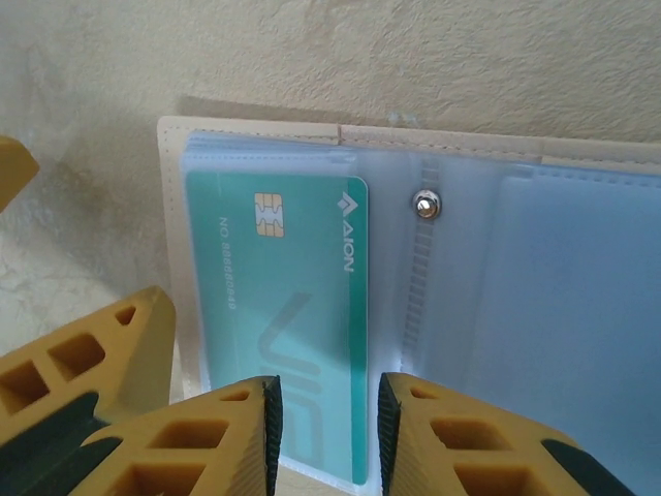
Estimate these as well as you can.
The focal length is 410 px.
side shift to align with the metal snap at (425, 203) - Right: 2.1 centimetres
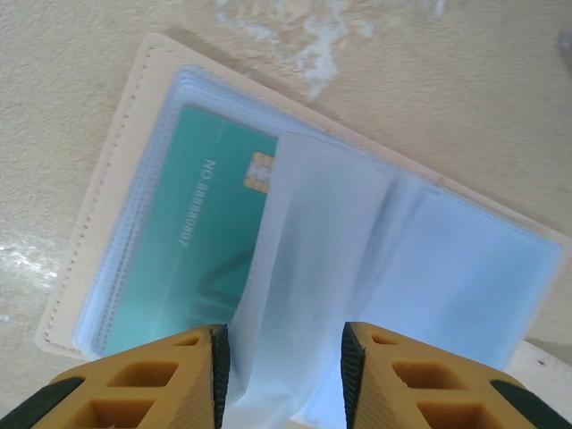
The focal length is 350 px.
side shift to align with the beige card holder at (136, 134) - Left: 4.7 centimetres
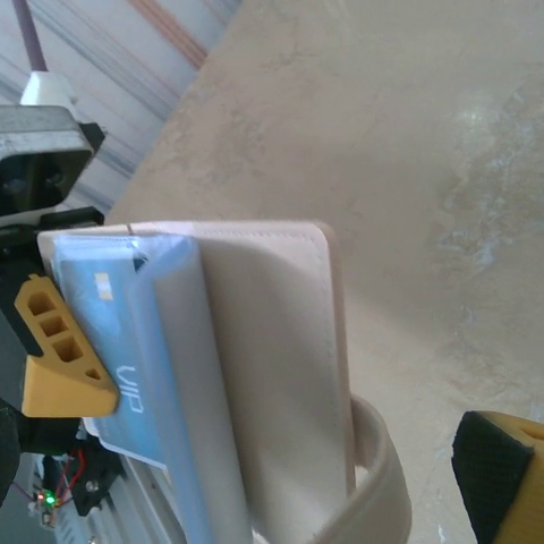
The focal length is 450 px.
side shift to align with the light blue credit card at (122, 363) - Left: 4.5 centimetres
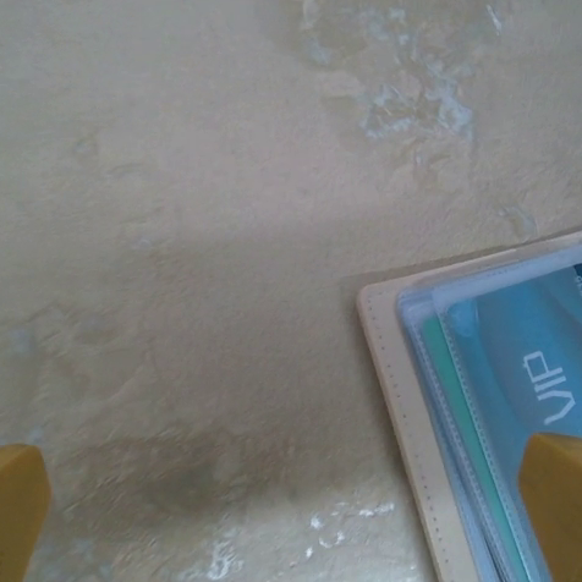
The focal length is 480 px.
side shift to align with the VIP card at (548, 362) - Right: 8.2 centimetres
